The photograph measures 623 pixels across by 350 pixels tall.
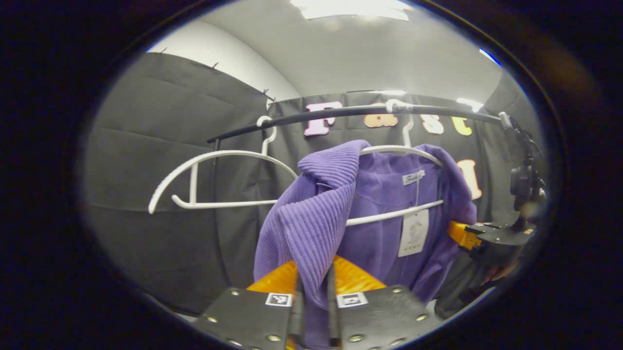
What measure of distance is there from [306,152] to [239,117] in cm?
55.8

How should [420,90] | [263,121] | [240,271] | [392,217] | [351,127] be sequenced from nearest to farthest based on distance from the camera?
[392,217], [263,121], [240,271], [351,127], [420,90]

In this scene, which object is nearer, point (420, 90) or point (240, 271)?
point (240, 271)

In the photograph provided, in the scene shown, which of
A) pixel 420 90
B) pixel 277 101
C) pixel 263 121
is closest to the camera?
pixel 263 121

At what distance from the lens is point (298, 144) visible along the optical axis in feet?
3.484

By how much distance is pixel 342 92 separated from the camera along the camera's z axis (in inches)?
100.95

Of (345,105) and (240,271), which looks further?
(345,105)

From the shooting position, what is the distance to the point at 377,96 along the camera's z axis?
1016 millimetres

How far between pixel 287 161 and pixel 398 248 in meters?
0.924

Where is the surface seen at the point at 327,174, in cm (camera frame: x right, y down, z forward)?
(1.2, -0.3, 11.8)

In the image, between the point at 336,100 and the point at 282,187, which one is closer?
the point at 282,187

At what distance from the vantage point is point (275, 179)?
0.978 meters

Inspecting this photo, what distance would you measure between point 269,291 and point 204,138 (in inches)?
35.63

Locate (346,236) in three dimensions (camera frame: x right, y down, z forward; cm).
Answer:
(4.0, 7.8, 16.6)

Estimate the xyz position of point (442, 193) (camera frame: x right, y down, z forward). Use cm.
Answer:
(23.6, 3.4, 20.7)

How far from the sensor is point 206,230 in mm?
652

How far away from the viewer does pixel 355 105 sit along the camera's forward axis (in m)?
1.041

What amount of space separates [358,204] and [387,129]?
3.215ft

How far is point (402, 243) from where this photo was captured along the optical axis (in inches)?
7.63

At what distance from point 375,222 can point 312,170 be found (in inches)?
4.35

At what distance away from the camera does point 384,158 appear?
20.2 cm

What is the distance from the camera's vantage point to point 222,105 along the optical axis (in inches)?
31.13

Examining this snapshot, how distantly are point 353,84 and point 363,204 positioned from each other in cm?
293.1
